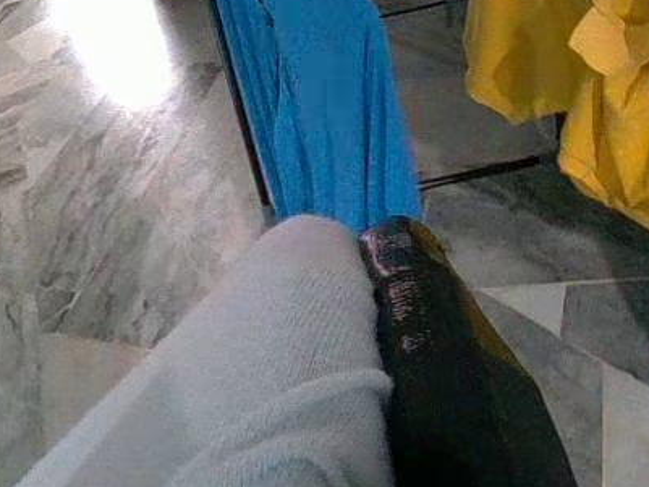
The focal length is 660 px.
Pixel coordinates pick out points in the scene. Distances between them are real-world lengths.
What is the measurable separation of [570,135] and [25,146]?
1.304 meters

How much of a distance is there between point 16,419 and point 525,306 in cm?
83.2

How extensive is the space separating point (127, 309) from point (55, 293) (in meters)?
0.165

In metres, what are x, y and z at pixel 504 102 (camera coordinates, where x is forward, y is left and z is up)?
(0.836, -0.227, 0.179)

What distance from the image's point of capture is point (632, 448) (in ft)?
2.870

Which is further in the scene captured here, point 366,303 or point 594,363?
point 594,363

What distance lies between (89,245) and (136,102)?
0.465 m

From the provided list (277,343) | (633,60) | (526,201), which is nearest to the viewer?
(277,343)

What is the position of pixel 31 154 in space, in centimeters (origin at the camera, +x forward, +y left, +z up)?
(154.4, 70.2, 21.3)

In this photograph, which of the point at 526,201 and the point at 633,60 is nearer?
the point at 633,60

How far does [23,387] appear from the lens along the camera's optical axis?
109.5cm

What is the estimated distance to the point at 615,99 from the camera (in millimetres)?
679

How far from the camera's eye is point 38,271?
1275 millimetres

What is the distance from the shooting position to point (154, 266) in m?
1.230

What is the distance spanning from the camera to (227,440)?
0.208 ft

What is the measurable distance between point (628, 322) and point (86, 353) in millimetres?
871

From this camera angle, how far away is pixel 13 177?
1492 mm

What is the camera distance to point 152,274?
1.218 m

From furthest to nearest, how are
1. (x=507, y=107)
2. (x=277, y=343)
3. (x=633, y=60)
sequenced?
(x=507, y=107) → (x=633, y=60) → (x=277, y=343)

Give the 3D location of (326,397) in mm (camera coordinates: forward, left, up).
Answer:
(62, 0, -14)

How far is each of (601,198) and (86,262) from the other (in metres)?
0.929

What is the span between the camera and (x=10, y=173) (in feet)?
4.937

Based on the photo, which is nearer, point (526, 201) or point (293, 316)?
point (293, 316)
